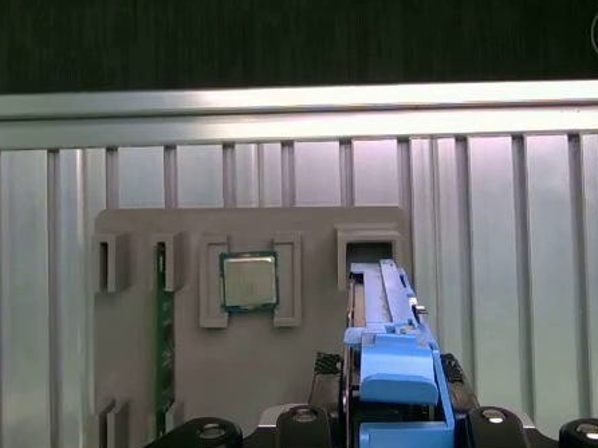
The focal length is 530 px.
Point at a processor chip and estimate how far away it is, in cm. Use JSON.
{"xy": [250, 272], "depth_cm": 33.6}
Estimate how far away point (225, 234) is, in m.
0.347
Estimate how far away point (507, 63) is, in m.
1.201
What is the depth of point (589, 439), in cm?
10.0
